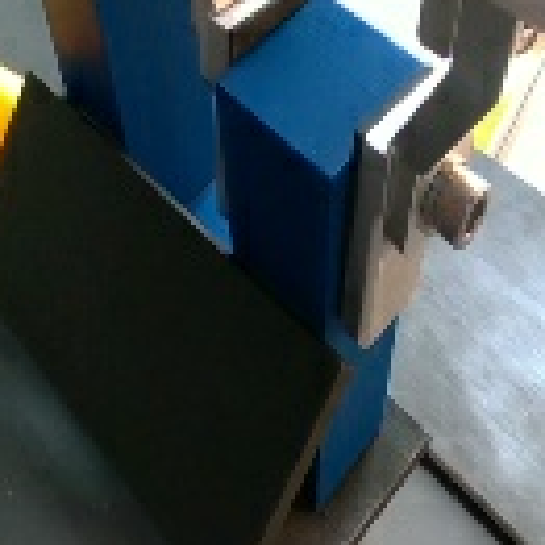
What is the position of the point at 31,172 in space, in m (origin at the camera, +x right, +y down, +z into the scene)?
(-0.067, -0.021, 0.184)

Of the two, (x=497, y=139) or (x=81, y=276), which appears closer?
(x=81, y=276)

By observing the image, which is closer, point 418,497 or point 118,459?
point 118,459

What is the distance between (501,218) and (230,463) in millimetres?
360

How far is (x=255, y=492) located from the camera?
0.446 feet

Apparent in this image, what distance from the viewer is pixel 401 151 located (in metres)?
0.112

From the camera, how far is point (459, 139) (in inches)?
4.32

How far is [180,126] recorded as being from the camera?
7.38 inches

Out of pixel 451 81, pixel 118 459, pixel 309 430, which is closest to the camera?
pixel 451 81

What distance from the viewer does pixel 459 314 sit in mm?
405

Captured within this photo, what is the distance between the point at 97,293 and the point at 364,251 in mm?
75

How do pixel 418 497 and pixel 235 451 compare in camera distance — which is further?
pixel 418 497

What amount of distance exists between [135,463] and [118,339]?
0.078 feet

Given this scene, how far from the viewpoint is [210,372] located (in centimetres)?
14.5

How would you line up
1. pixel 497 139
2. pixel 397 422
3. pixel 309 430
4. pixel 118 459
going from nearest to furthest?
pixel 309 430
pixel 118 459
pixel 397 422
pixel 497 139

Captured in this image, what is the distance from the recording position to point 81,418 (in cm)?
16.4

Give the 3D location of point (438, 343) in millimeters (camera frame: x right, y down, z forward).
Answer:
(100, 32, 392)

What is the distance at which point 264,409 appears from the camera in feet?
0.451

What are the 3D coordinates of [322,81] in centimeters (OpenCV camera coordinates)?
(0.9, -2.7, 12.6)

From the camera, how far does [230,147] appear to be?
0.133m

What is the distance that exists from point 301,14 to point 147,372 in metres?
0.069

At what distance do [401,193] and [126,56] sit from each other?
82 millimetres
